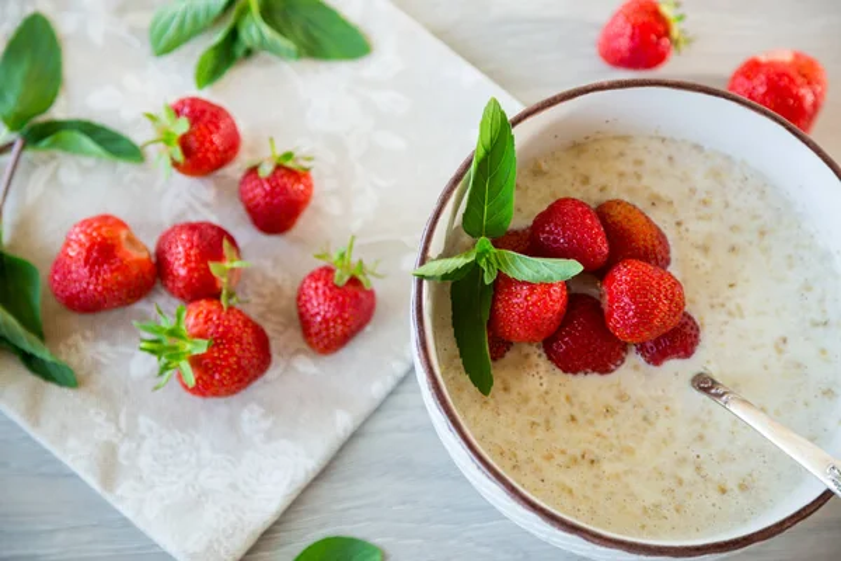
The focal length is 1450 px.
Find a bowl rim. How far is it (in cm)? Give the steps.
Position in the image: (459, 424)
Endpoints: (580, 87), (593, 542)
Size in the image = √((593 - 580)² + (542 - 87)²) = 455 px
Real size ≈ 12.5 cm
Depth = focal length × real size / size in the image = 1450 × 12.5 / 455 = 39.8 cm
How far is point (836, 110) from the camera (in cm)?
50.9
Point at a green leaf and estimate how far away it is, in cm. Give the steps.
Position in the image: (492, 177)
Endpoints: (485, 236), (498, 103)
Size in the image = √((498 - 485)² + (236 - 103)²) = 134 px
Real size ≈ 3.7 cm
Depth = focal length × real size / size in the image = 1450 × 3.7 / 134 = 40.0 cm
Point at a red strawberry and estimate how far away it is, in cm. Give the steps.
Position in the image: (208, 348)
Endpoints: (135, 324), (271, 359)
Size in the image = √((271 - 135)² + (359 - 324)²) = 140 px
Real size ≈ 4.5 cm
Depth = focal length × real size / size in the image = 1450 × 4.5 / 140 = 46.6 cm
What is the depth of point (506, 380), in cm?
43.3
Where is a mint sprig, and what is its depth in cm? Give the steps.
Position in the image: (484, 253)
Endpoints: (475, 384), (501, 107)
Size in the image = √((501 - 475)² + (384 - 107)²) = 278 px
Real size ≈ 7.8 cm
Depth = focal length × real size / size in the image = 1450 × 7.8 / 278 = 40.7 cm
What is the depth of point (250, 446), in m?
0.478
